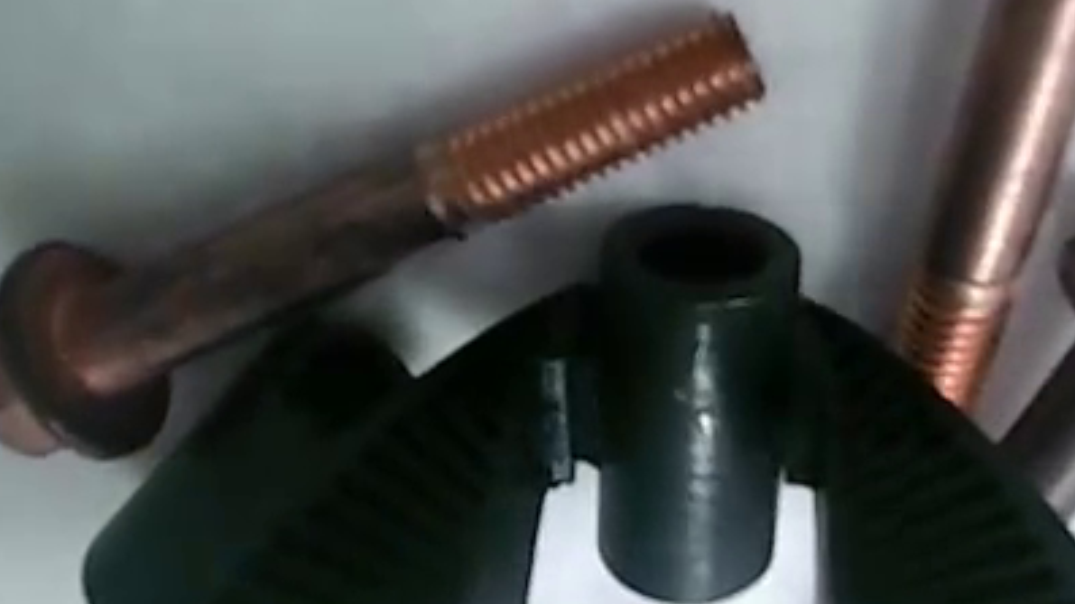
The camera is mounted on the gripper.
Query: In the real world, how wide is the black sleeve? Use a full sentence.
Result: The estimated width of the black sleeve is 0.7 in.
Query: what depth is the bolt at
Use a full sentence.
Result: From where the picture was taken, the bolt is about 4.1 in away.
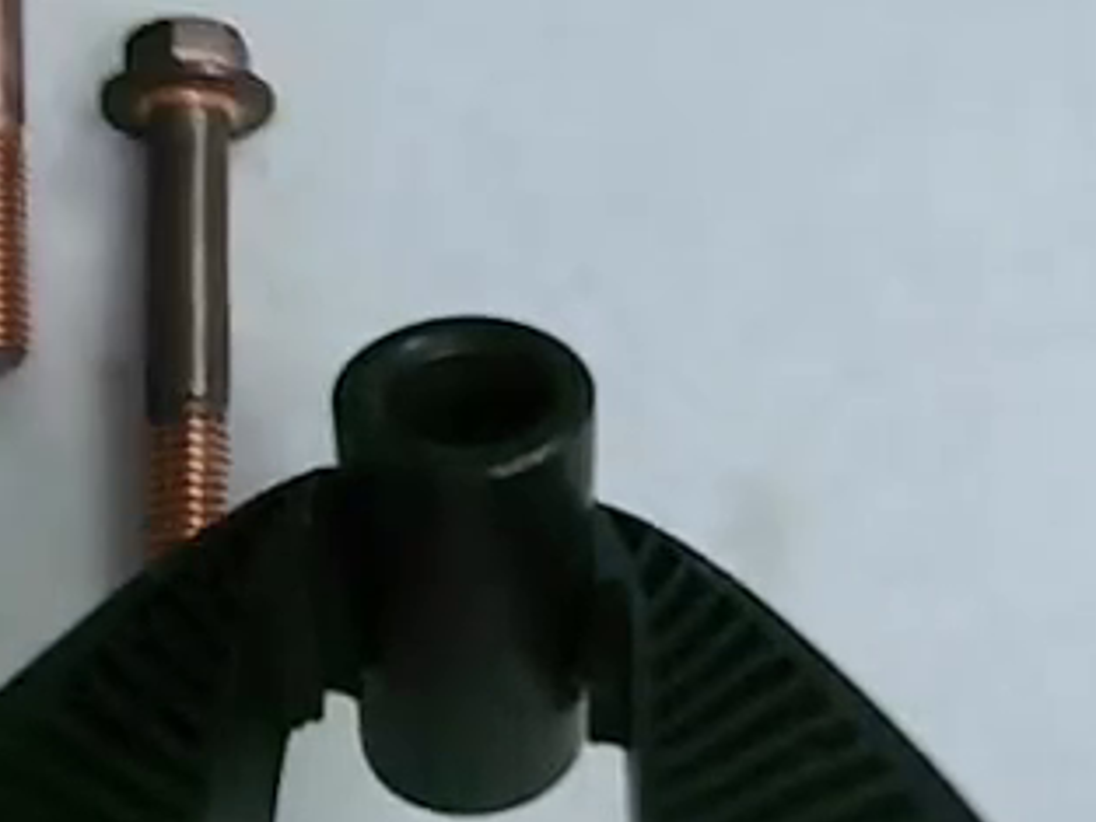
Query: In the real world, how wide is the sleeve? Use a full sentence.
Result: The estimated width of the sleeve is 0.9 in.
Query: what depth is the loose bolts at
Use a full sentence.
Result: From where the picture was taken, the loose bolts is about 7.2 in away.
